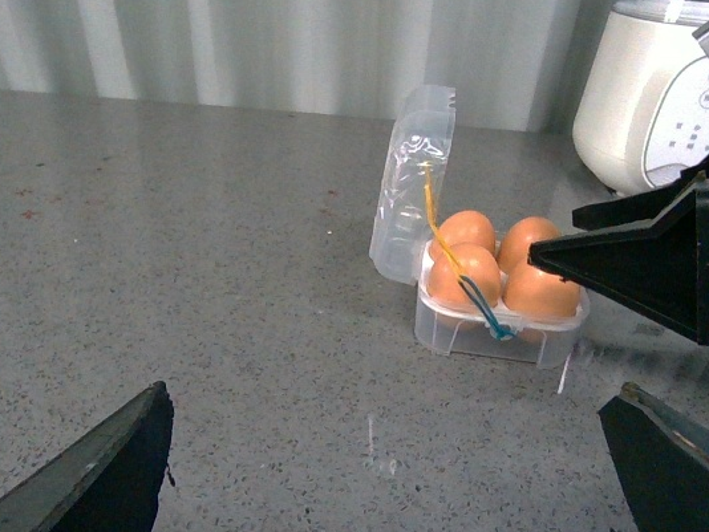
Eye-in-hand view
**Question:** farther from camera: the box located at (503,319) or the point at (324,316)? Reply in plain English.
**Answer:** The point at (324,316), I'd say.

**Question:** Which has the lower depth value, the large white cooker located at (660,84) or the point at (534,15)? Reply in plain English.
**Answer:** The large white cooker located at (660,84) is closer to the camera.

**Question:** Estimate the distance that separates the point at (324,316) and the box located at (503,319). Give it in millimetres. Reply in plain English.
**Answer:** Roughly 114 mm in a straight line.

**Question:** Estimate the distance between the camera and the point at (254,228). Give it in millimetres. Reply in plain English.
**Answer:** Somewhere near 449 mm.

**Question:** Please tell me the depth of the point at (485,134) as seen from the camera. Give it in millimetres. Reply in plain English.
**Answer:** It's about 744 mm away.

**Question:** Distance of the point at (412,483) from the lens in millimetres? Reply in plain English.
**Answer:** 237 mm, roughly.

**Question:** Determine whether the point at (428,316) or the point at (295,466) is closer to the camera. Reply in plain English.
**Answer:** The point at (295,466).

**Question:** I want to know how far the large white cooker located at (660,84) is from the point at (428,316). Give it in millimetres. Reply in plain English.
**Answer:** Around 340 mm.

